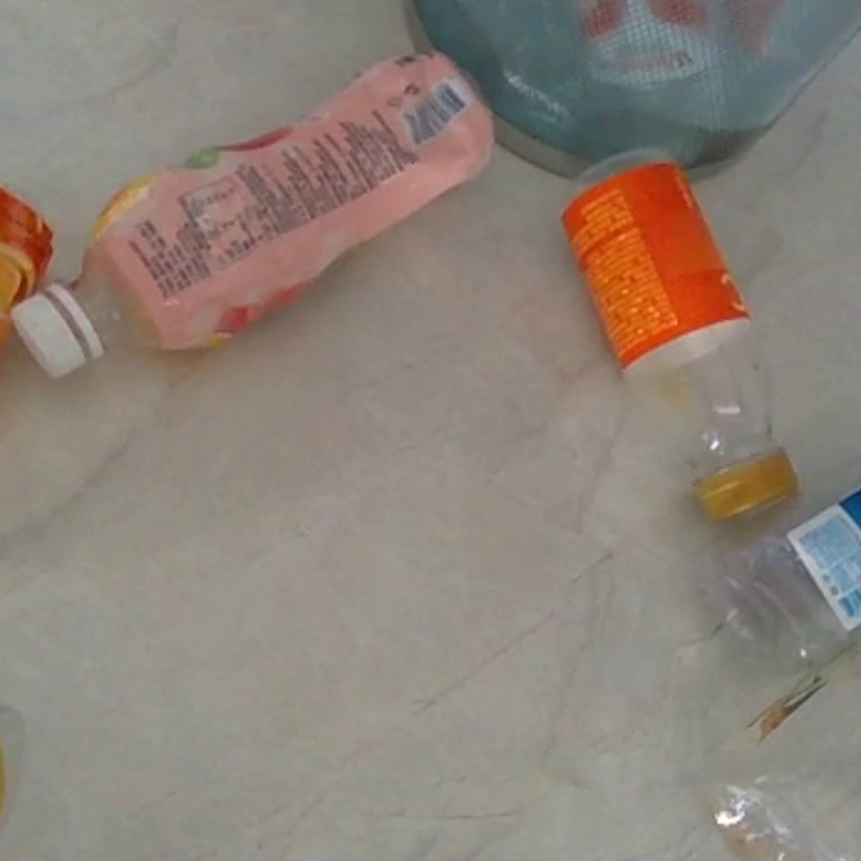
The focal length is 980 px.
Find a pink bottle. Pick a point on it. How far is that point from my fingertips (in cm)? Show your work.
Where the fingertips would meet: at (463, 741), depth: about 9.3 cm
Pink bottle: at (296, 202), depth: about 36.9 cm
Forward = object depth - fingertip depth = 36.9 - 9.3 = 27.6 cm
Right of the fingertips: about -6.1 cm
Down from the fingertips: about -10.0 cm
Distance = sqrt(forward^2 + right^2 + down^2) = sqrt(27.6^2 + (-6.1)^2 + (-10.0)^2) = 30.0 cm
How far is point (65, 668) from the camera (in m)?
0.339
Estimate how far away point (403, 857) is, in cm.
33.9
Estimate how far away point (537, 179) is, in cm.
47.7
